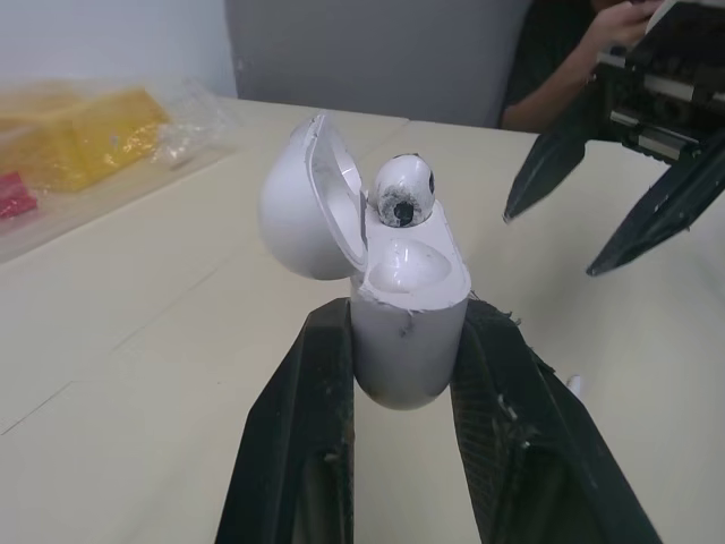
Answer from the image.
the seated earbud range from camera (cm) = 8.4
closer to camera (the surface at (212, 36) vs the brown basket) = not in view
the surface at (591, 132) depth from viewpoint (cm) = 19.1
